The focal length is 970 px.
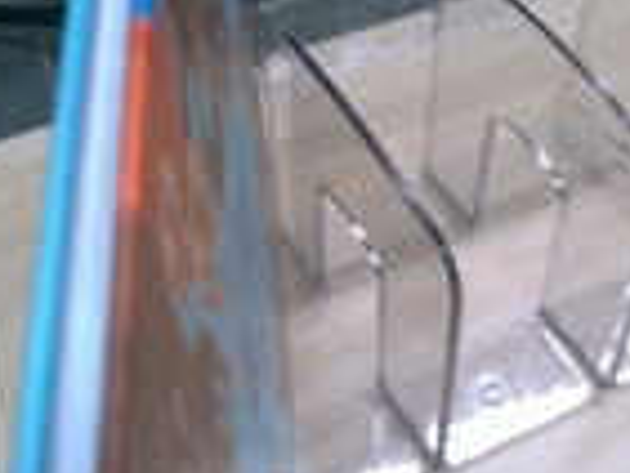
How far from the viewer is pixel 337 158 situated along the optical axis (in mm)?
340

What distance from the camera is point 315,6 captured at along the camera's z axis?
1.233ft

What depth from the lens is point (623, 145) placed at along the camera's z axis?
0.319 metres

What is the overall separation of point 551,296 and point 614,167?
0.281 feet

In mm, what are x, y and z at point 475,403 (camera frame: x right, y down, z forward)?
(65, 68, 387)

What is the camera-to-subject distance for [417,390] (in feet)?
1.172

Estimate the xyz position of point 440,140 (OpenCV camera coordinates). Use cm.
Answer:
(5.7, -4.3, 44.5)

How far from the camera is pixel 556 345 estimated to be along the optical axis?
0.402 meters

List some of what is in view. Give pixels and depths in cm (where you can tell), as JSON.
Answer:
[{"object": "book", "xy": [180, 336]}, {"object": "rack", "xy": [551, 162], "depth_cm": 36.2}]

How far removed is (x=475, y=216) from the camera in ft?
1.478

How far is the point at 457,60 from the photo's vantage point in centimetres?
40.4

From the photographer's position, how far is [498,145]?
15.78 inches
